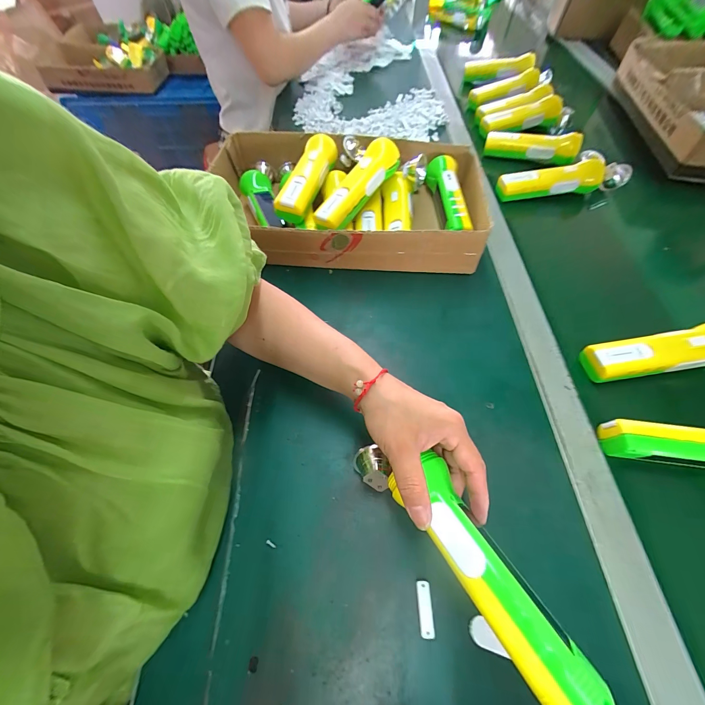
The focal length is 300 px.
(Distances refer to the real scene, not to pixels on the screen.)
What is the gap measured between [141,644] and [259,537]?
0.106 meters

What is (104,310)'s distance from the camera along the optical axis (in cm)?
16.5

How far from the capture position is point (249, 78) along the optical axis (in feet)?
2.608

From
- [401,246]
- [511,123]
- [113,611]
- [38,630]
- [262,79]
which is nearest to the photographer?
[38,630]

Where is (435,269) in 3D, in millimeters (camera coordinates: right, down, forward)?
(123, -122, 447)

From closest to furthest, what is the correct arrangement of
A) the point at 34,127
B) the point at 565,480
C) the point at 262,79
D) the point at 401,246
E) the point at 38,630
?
1. the point at 34,127
2. the point at 38,630
3. the point at 565,480
4. the point at 401,246
5. the point at 262,79

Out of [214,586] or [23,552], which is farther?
[214,586]

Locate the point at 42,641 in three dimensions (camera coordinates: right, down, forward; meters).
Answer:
(-0.171, 0.159, 0.167)

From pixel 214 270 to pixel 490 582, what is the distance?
0.916ft

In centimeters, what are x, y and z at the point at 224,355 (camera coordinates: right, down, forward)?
(-16.0, 0.3, 37.7)

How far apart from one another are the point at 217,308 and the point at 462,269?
353 millimetres

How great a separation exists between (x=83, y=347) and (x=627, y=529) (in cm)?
46.4

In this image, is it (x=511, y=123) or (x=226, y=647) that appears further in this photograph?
(x=511, y=123)

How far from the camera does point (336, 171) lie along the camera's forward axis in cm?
50.8

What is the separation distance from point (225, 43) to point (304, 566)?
45.07 inches

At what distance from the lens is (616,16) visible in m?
1.025

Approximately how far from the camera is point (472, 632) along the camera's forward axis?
25.2 centimetres

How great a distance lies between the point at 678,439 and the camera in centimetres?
30.2

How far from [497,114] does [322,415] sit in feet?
2.668

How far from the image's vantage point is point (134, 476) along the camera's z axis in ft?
0.629

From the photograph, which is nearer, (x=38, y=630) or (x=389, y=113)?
(x=38, y=630)

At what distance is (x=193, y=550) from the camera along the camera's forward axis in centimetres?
24.2

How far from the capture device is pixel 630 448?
0.982ft
